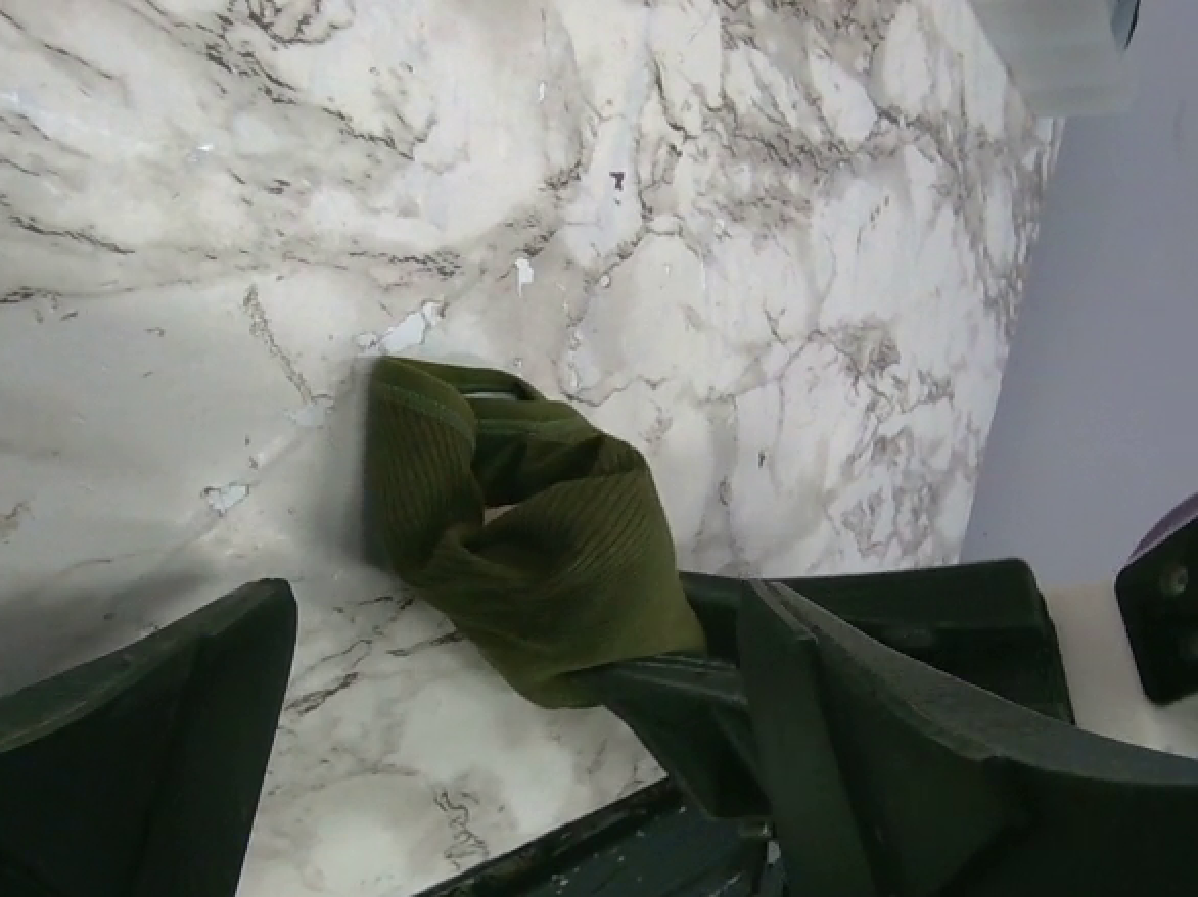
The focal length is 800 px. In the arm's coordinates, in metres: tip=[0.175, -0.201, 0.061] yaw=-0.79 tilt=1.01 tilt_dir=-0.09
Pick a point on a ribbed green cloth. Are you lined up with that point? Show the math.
Ribbed green cloth: at (559, 583)
Going straight down, the gripper lands at: (343, 541)
Gap right in the image: about 0.023 m
Gap up in the image: about -0.007 m
Image right, in the arm's axes = (cos(yaw), sin(yaw)) = (cos(-0.79), sin(-0.79)) = (0.704, -0.710)
Image up, in the arm's axes = (-sin(yaw), cos(yaw)) = (0.710, 0.704)
Move = gap right * image right + gap up * image up = 0.023 * (0.704, -0.710) + (-0.007) * (0.710, 0.704) = (0.011, -0.021) m
New position = tip + move = (0.175, -0.201) + (0.011, -0.021) = (0.186, -0.222) m
Length of the move = sqrt(0.011^2 + (-0.021)^2) = 0.024 m
Lined up (within 0.02 m)? 0.024 >= 0.02, so no
